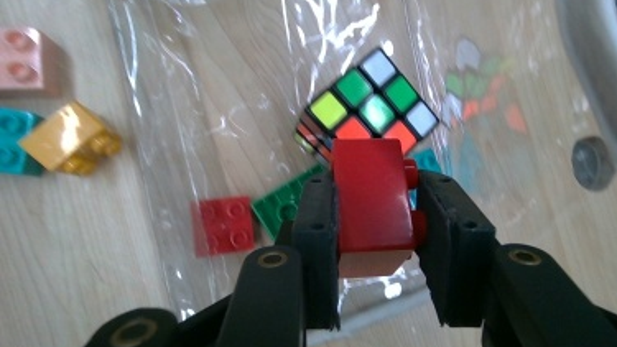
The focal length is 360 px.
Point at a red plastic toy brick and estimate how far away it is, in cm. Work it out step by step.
Location: (224, 232)
Edge pixels: (220, 200), (225, 252)
Span in pixels = √((225 − 220)² + (252 − 200)²) = 52 px
True span ≈ 3.0 cm
Distance = focal length × true span ÷ span in pixels = 360 × 3.0 ÷ 52 = 20.8 cm
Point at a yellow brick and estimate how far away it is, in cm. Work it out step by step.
Location: (71, 138)
Edge pixels: (50, 117), (93, 169)
Span in pixels = √((93 − 50)² + (169 − 117)²) = 67 px
True span ≈ 3.4 cm
Distance = focal length × true span ÷ span in pixels = 360 × 3.4 ÷ 67 = 18.3 cm
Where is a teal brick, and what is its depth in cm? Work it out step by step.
Location: (20, 120)
Edge pixels: (21, 111), (21, 173)
Span in pixels = 173 − 111 = 62 px
True span ≈ 3.1 cm
Distance = focal length × true span ÷ span in pixels = 360 × 3.1 ÷ 62 = 18.0 cm
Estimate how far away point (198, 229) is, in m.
0.216
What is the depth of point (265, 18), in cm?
23.6
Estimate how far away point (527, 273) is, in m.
0.062
